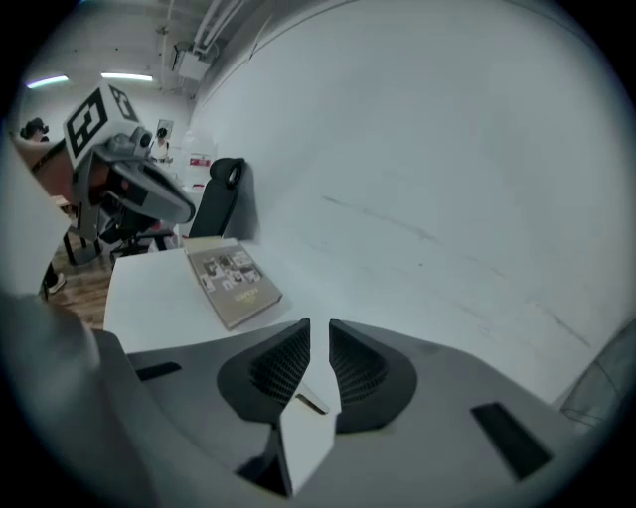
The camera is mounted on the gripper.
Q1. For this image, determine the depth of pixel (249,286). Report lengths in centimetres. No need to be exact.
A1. ~39 centimetres

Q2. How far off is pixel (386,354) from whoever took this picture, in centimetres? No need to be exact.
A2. ~6 centimetres

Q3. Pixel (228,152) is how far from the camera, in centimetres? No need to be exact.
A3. ~90 centimetres

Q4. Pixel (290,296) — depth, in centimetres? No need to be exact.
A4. ~48 centimetres

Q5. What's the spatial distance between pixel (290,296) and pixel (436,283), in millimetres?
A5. ~421 millimetres

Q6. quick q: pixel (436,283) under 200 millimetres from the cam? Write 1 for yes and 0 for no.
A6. 0

